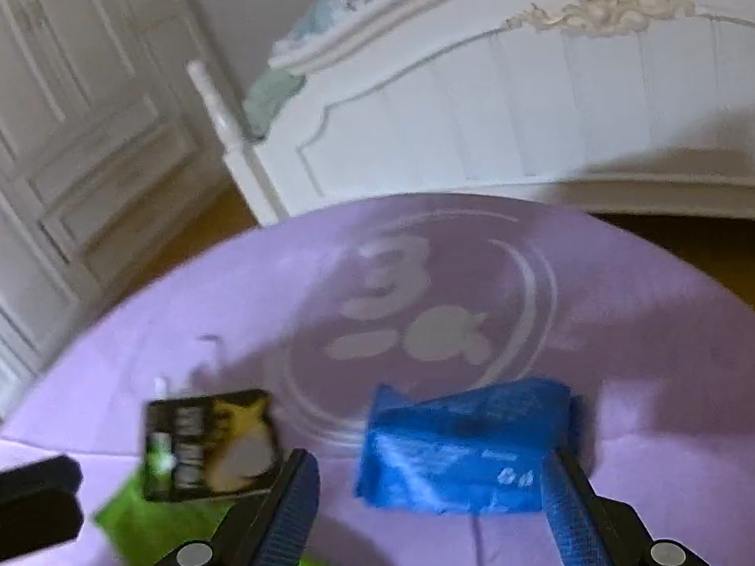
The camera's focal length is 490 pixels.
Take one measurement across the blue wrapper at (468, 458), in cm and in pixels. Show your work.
Actual size ~ 4.0 cm
Edge pixels: (465, 392), (471, 513)
Size in the image = sqrt((471 - 465)**2 + (513 - 392)**2) = 121 px
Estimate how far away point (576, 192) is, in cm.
94.2
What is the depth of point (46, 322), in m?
1.614
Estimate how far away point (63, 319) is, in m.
1.684
